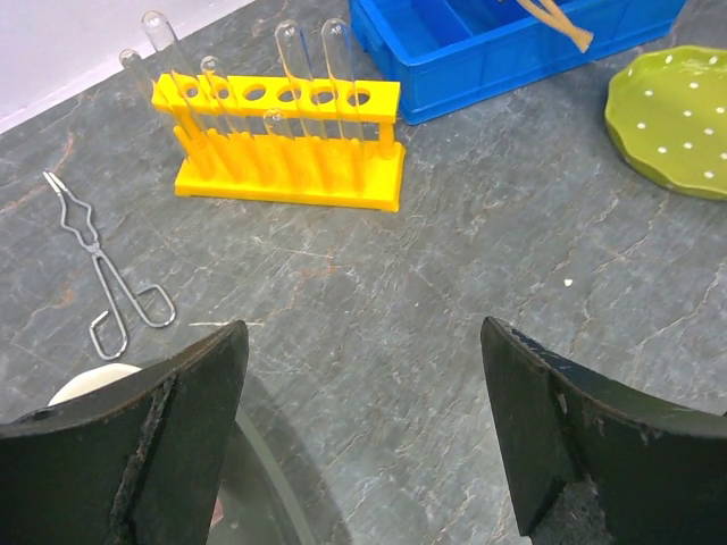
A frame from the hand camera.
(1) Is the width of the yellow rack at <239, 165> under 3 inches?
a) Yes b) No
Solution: b
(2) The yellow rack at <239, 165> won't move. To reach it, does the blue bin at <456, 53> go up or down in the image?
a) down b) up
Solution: a
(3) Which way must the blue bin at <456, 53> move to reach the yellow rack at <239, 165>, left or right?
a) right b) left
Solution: b
